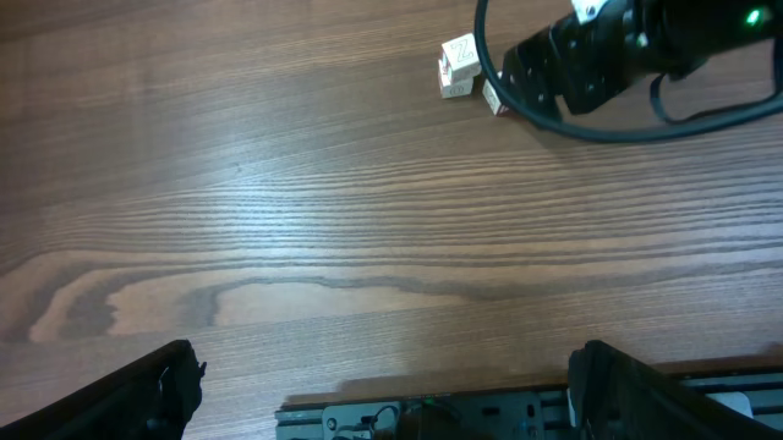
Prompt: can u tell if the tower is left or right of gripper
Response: Pretty sure it's right.

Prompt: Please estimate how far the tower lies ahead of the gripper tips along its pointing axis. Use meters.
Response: Close to 0.314 meters.

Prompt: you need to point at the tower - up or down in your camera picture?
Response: Camera frame says up.

